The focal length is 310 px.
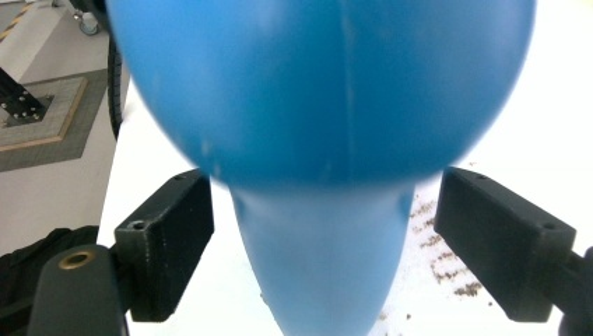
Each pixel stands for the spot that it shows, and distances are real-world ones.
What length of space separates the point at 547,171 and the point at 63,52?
2.15 meters

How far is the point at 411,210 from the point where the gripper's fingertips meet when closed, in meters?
0.12

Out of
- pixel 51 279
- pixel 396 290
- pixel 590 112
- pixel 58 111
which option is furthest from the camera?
pixel 58 111

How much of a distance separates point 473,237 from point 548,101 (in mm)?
244

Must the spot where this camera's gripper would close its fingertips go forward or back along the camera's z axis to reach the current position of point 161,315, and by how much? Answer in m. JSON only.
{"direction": "back", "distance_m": 0.042}

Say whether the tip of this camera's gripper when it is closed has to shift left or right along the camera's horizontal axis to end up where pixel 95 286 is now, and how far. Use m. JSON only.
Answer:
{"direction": "left", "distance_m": 0.046}

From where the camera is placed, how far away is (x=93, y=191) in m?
1.08

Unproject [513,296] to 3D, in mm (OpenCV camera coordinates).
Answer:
(52, 30, 71)

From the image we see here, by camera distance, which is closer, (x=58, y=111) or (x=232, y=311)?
(x=232, y=311)

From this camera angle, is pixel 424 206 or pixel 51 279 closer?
pixel 51 279

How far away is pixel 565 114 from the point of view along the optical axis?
0.24 metres

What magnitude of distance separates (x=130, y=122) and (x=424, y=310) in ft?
0.98

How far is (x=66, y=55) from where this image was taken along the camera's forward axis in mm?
1637

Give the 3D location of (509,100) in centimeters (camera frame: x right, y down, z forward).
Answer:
(18.3, -5.8, 25.8)

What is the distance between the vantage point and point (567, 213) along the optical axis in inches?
7.67

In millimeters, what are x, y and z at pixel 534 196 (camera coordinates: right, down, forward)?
(162, 20, 204)

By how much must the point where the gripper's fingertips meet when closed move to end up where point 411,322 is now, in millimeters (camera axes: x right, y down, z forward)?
(56, 80, 57)

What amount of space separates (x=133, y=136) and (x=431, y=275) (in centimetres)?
27.7

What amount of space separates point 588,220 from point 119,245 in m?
0.26

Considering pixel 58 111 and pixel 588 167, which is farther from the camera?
pixel 58 111

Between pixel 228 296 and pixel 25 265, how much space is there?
12.06 inches

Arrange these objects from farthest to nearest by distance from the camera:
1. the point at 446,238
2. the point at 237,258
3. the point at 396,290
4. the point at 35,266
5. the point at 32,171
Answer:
the point at 32,171 → the point at 35,266 → the point at 237,258 → the point at 396,290 → the point at 446,238

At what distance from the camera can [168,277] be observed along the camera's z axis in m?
0.07

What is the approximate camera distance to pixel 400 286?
7.15 inches

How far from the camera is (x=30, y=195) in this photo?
3.607 ft

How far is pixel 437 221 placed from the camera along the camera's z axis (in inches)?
4.22

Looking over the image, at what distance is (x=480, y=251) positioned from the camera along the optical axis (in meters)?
0.08
